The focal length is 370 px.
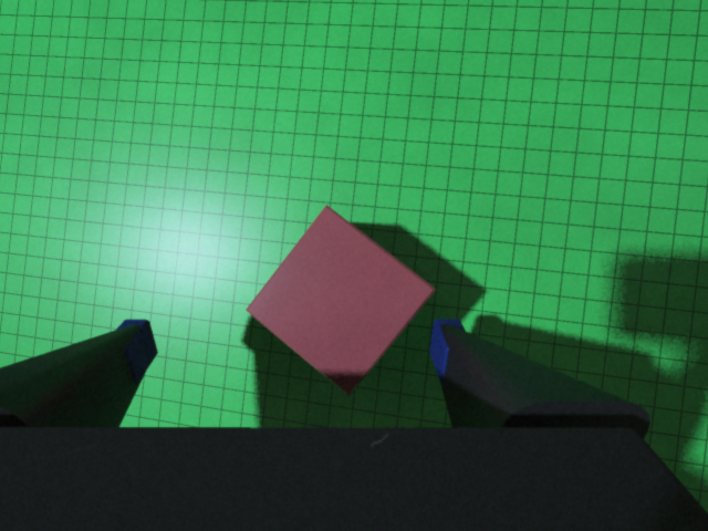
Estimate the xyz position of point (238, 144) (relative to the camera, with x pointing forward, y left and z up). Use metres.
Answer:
(0.158, 0.050, 0.052)

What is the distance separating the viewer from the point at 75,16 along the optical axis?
164mm

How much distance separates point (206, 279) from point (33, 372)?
0.08 metres

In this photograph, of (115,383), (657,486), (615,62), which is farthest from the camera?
(615,62)

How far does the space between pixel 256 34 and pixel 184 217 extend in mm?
84

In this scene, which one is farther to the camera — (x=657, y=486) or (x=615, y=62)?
(x=615, y=62)

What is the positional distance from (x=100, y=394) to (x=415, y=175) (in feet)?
0.42

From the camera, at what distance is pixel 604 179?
14.8 centimetres

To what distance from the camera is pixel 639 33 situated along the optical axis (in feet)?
0.48

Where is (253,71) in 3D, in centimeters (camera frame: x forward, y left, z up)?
(15.8, 4.4, 8.4)

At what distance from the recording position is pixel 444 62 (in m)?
0.15

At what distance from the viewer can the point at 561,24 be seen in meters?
0.15

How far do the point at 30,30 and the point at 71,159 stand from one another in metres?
0.07

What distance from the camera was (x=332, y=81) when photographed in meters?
0.16

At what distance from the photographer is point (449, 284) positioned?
15.2cm

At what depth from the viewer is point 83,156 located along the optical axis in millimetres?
163

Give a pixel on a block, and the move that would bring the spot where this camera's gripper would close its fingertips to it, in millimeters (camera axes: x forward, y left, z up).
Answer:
(340,300), offset (-7, -16, 12)

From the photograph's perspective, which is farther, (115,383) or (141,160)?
(141,160)
